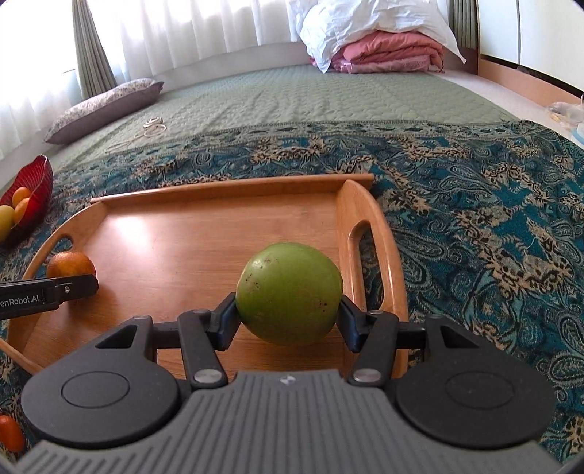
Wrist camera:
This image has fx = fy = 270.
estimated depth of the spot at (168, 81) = 1.353 m
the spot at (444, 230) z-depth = 0.223 m
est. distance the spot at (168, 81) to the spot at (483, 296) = 1.763 m
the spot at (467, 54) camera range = 1.007 m
